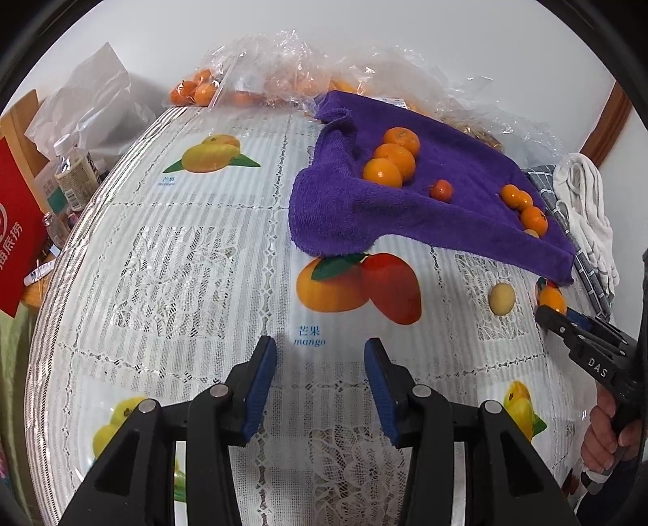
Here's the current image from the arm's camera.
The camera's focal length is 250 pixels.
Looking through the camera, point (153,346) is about 11.0 centimeters away.
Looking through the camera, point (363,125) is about 25.8 centimeters away.
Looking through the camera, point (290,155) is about 20.8 centimeters away.
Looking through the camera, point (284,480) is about 9.0 centimeters away.
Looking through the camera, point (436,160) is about 26.1 centimeters away.
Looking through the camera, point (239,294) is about 13.6 centimeters away.
